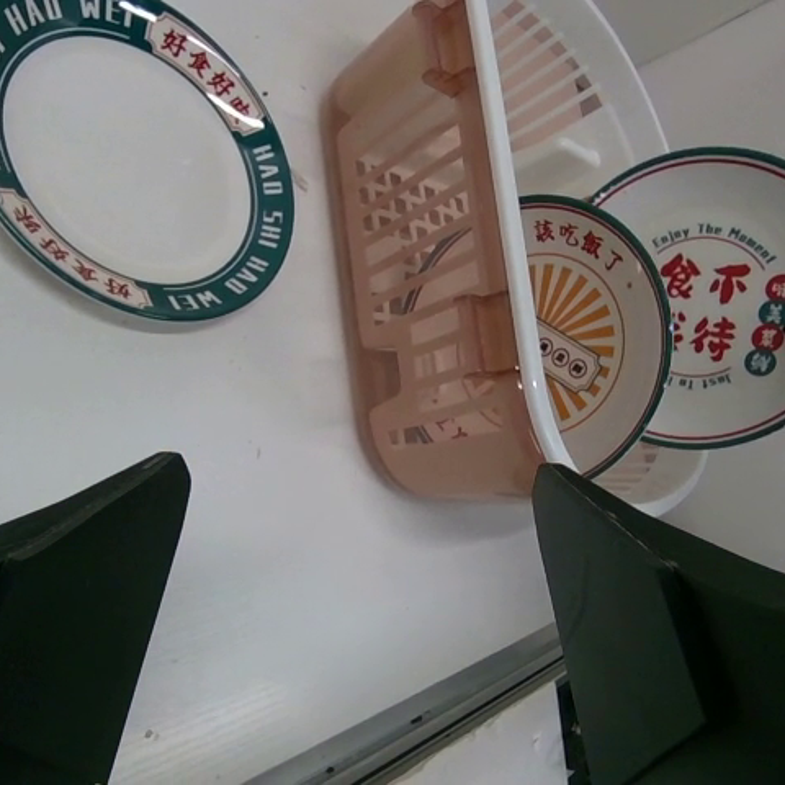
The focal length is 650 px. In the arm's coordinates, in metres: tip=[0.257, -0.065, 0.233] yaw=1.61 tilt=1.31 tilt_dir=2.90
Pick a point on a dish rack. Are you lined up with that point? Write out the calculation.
Dish rack: pixel (475, 102)
Where the gripper would land, going straight down: (29, 532)
Gap right in the image ≈ 0.147 m
Gap up in the image ≈ 0.241 m
Image right, in the arm's axes = (cos(yaw), sin(yaw)) = (cos(1.61), sin(1.61)) = (-0.039, 0.999)
Image up, in the arm's axes = (-sin(yaw), cos(yaw)) = (-0.999, -0.039)
Move = gap right * image right + gap up * image up = 0.147 * (-0.039, 0.999) + 0.241 * (-0.999, -0.039) = (-0.246, 0.137) m
New position = tip + move = (0.257, -0.065) + (-0.246, 0.137) = (0.011, 0.072) m
Distance to move = sqrt((-0.246)^2 + 0.137^2) = 0.282 m
Lined up (within 0.02 m)? 0.282 >= 0.02, so no
